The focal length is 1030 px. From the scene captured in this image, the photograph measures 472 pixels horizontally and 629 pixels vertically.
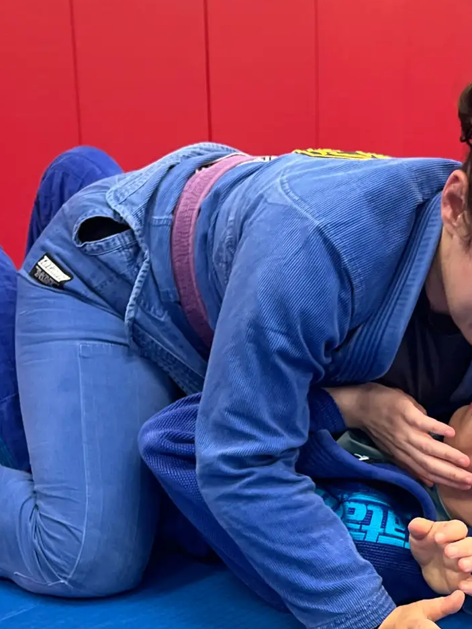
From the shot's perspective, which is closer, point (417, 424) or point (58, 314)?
point (417, 424)

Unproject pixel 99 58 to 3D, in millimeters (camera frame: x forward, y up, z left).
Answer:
(3238, 797, 427)

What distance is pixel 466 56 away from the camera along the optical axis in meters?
4.68

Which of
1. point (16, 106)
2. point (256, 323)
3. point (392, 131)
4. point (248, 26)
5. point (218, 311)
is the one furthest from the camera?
point (392, 131)

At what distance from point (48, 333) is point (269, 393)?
0.41 meters

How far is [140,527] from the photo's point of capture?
1.27 meters

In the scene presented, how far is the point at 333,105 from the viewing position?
4087 mm

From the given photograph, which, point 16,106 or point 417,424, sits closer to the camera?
point 417,424

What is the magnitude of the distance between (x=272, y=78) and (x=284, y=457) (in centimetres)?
292

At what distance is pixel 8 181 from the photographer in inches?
121

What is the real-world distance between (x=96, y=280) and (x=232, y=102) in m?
2.45

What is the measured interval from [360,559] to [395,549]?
9 cm

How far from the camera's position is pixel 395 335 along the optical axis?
1.09 m

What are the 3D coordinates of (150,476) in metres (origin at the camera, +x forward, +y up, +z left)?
(1.30, -0.21, 0.11)

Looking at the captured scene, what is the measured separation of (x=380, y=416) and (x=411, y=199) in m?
0.25

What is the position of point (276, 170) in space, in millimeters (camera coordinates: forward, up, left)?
(1164, 162, -46)

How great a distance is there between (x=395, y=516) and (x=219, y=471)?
0.25 m

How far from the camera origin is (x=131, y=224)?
4.26ft

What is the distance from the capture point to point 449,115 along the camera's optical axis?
468 cm

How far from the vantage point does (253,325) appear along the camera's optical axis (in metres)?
1.01

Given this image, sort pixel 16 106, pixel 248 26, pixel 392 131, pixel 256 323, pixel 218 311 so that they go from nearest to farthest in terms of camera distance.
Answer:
pixel 256 323 < pixel 218 311 < pixel 16 106 < pixel 248 26 < pixel 392 131

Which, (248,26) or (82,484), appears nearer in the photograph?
(82,484)

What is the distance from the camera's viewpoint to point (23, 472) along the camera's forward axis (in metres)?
1.34
